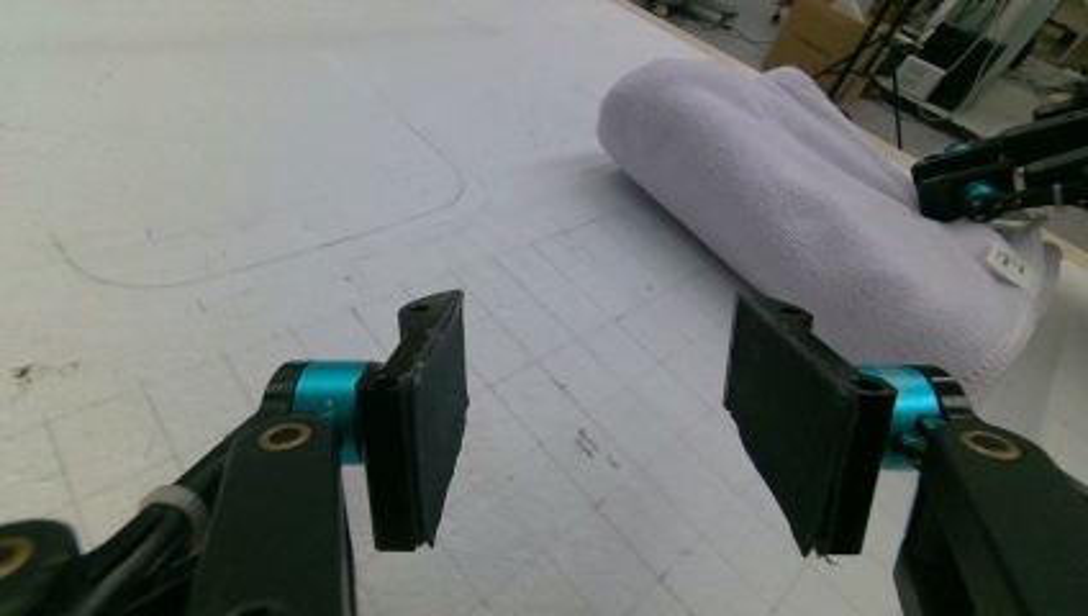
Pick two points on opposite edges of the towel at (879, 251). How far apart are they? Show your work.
True size ~ 18.4 cm
Edge pixels: (618, 81), (1025, 346)
Apparent size = sqrt((1025 - 618)**2 + (346 - 81)**2) = 486 px
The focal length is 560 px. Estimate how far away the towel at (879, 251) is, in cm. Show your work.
Depth = focal length * true size / apparent size = 560 * 18.4 / 486 = 21.2 cm
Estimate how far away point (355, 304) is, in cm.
18.2
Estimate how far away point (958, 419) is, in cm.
6.9
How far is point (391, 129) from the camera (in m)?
0.265
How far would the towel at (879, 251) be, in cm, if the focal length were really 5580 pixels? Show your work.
Depth = focal length * true size / apparent size = 5580 * 18.4 / 486 = 211.3 cm
